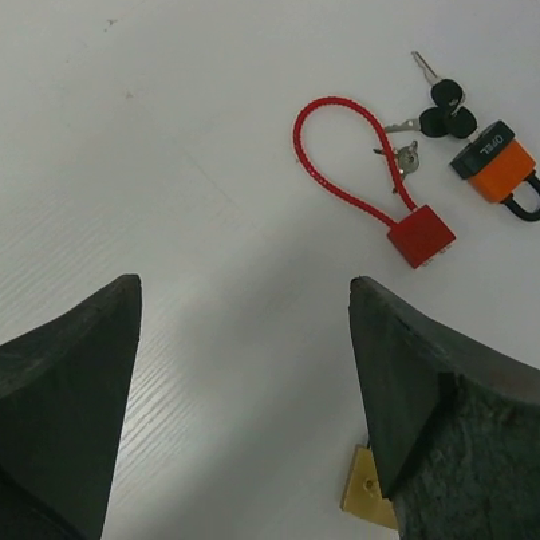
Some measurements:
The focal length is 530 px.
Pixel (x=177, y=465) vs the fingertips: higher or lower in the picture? lower
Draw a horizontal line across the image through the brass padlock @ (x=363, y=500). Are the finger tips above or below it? above
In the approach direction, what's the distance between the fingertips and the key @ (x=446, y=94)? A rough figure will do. 24 centimeters
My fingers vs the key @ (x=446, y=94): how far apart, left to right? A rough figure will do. 15 centimeters to the right
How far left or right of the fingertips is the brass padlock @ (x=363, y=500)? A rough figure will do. 7 centimeters to the right
